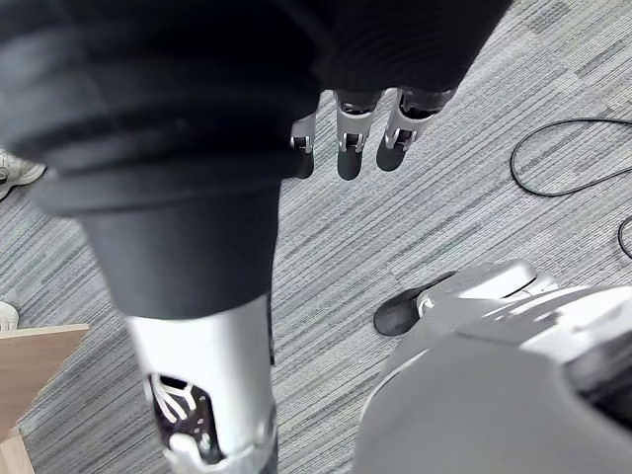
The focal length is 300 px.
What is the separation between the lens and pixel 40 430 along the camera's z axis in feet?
2.567

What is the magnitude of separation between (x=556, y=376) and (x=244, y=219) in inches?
3.26

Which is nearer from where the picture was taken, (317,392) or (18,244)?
(317,392)

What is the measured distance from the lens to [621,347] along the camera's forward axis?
0.069 meters

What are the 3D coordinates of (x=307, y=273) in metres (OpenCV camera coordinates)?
(-0.002, 0.052, 0.633)

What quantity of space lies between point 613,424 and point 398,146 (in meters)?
0.139

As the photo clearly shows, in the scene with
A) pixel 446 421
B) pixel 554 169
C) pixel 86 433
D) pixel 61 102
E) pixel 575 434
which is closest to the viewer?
pixel 61 102

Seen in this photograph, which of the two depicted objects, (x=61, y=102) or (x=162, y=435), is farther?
(x=162, y=435)

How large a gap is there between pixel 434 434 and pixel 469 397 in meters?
0.015

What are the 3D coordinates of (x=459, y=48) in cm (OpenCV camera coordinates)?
(3.2, -4.2, 6.2)

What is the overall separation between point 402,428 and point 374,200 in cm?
54.6

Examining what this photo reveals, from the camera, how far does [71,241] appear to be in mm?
831

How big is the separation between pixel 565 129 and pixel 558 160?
0.059 m

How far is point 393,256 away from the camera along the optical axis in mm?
592

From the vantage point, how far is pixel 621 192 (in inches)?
19.71

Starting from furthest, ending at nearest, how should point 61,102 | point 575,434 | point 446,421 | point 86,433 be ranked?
point 86,433
point 446,421
point 575,434
point 61,102

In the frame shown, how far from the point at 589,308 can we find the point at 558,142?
0.611m

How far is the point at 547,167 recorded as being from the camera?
1.740ft

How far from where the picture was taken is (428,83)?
0.237 feet

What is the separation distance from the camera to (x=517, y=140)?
54.8 cm

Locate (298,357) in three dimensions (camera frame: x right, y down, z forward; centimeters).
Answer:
(-2.0, 23.1, 62.5)

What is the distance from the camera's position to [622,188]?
19.70 inches

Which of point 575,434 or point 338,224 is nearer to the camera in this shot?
point 575,434
